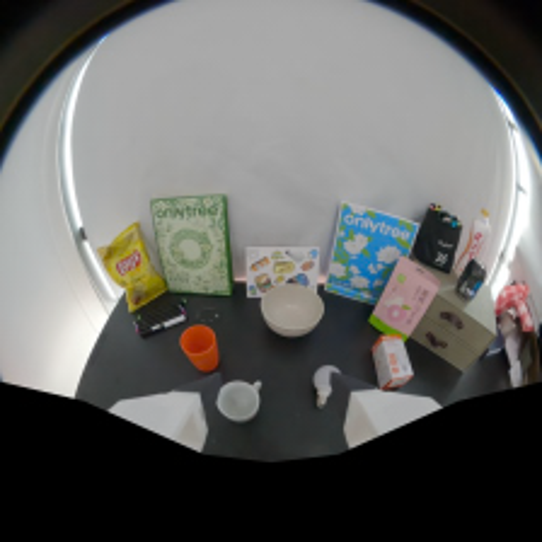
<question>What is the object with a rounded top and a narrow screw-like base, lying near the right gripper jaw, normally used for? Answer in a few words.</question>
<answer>Giving light</answer>
<question>For the spot at pixel (151, 284) and the spot at pixel (361, 170), whose distance to the camera is larger?</question>
<answer>the spot at pixel (151, 284)</answer>
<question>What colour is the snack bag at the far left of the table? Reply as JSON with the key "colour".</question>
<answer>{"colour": "yellow"}</answer>
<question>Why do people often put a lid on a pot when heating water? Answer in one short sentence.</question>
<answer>A lid keeps the heat in, so the water boils faster.</answer>
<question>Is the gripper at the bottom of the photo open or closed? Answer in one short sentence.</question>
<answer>The gripper is open.</answer>
<question>Need depth of the orange cup @ (199, 347) from the camera.</question>
<answer>roughly 43.6 centimetres</answer>
